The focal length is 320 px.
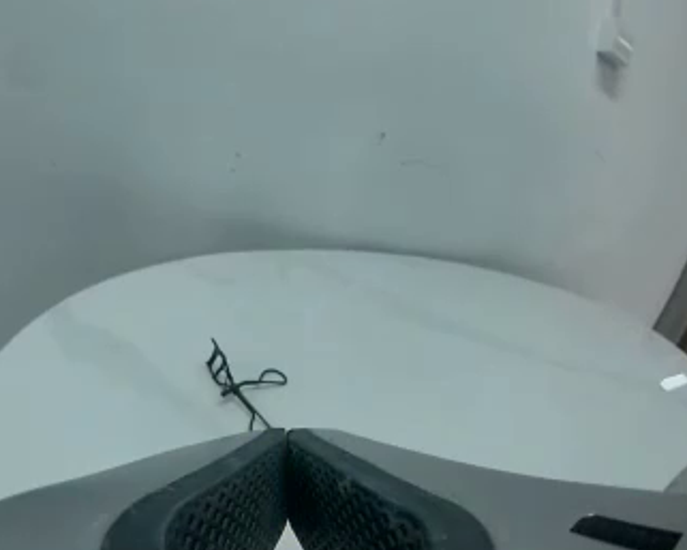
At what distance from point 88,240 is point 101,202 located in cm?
8.5

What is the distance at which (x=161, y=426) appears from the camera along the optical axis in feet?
0.682

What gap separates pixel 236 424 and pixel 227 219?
15.75 inches

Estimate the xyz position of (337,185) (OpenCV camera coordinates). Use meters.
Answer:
(-0.009, -0.161, 0.571)

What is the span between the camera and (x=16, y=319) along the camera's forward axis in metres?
0.497

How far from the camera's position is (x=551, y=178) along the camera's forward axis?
2.274 feet

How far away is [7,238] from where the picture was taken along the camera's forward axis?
426mm

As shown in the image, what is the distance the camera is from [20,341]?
215 mm

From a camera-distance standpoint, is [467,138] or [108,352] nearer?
[108,352]

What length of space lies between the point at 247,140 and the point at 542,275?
0.786 m

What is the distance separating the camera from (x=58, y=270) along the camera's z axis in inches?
19.18

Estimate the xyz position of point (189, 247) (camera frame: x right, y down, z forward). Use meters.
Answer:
(-0.279, -0.052, 0.544)

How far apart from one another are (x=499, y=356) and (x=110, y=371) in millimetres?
453

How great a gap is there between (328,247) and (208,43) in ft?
1.347

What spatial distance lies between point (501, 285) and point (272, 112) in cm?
54.9

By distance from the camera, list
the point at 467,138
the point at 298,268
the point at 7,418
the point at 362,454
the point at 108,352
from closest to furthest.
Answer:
1. the point at 362,454
2. the point at 7,418
3. the point at 108,352
4. the point at 298,268
5. the point at 467,138

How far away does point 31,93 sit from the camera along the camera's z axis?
1.119 ft

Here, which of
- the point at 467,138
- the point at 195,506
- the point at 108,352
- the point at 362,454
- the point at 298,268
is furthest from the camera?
the point at 467,138

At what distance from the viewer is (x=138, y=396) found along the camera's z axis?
0.223m

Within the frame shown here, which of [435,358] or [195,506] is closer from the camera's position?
[195,506]

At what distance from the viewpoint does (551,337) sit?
0.507m

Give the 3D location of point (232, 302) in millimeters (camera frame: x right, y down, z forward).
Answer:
(-135, 35, 378)

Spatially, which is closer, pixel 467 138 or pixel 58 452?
pixel 58 452
